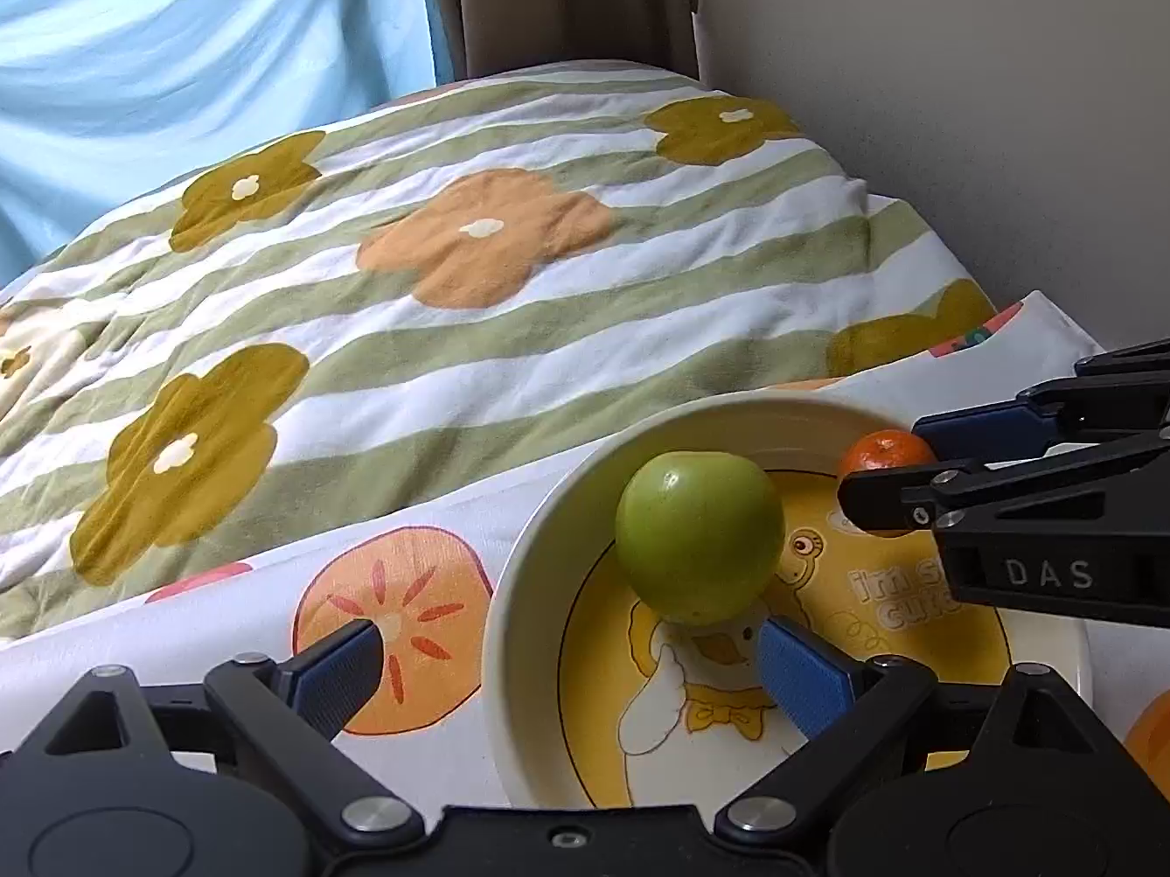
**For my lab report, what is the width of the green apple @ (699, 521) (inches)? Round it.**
2

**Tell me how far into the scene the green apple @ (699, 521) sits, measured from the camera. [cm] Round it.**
19

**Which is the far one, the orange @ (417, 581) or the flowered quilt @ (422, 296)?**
flowered quilt

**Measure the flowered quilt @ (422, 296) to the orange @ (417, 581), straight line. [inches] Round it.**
18

